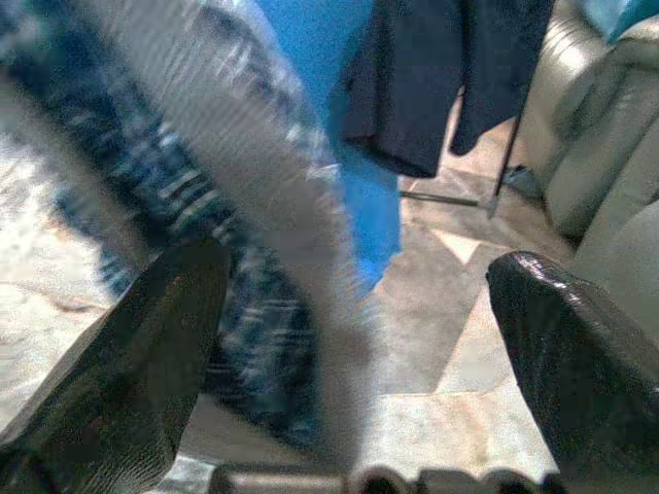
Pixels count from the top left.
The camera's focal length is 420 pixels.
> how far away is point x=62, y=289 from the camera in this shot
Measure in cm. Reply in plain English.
From the lens, point x=62, y=289 is about 94.5 centimetres away.
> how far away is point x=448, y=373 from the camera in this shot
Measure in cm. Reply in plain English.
From the lens, point x=448, y=373 is about 86.8 centimetres away.
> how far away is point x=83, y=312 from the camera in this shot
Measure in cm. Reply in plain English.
From the lens, point x=83, y=312 is about 90.9 centimetres away.
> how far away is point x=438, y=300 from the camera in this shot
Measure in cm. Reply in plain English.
From the lens, point x=438, y=300 is about 98.3 centimetres away.
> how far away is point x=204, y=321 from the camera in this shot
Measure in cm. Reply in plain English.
From the lens, point x=204, y=321 is about 8.5 centimetres away.
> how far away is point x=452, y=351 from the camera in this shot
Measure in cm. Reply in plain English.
From the lens, point x=452, y=351 is about 89.9 centimetres away.
